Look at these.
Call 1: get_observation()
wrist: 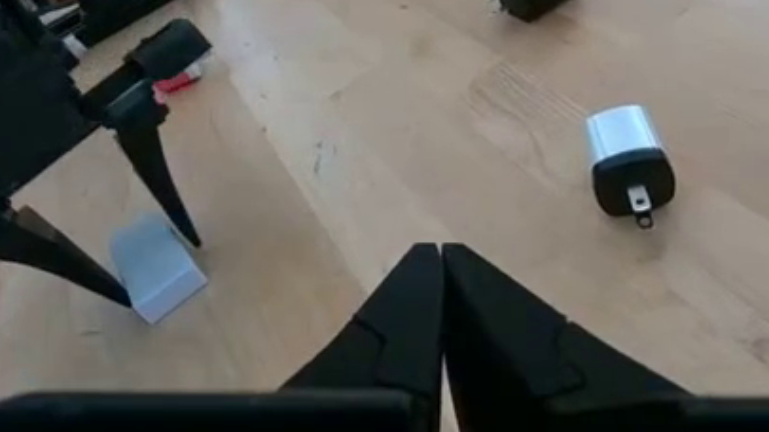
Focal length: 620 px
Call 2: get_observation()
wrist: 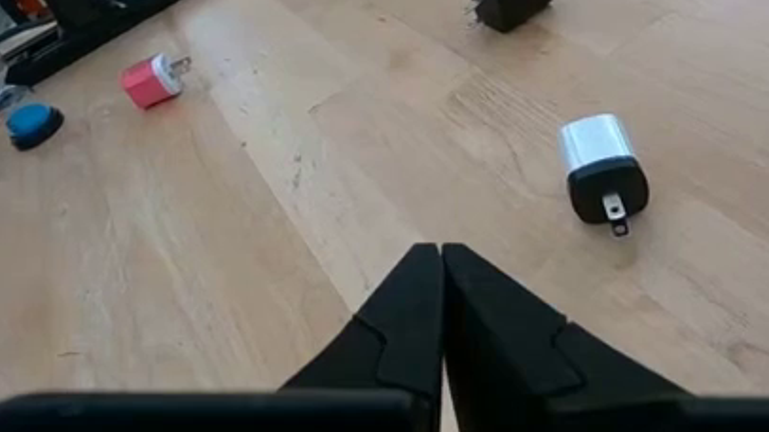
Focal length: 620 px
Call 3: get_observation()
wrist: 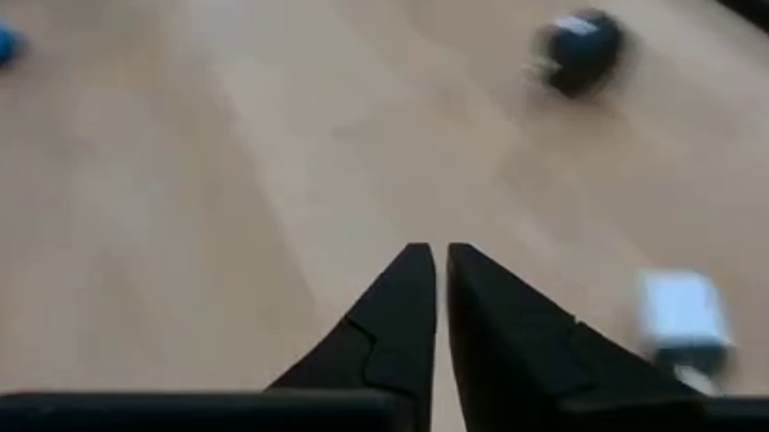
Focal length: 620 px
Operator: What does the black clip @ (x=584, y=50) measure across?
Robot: 1.6 inches
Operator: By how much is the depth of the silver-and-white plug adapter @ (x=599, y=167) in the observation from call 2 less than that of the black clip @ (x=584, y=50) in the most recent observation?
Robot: 3.3 inches
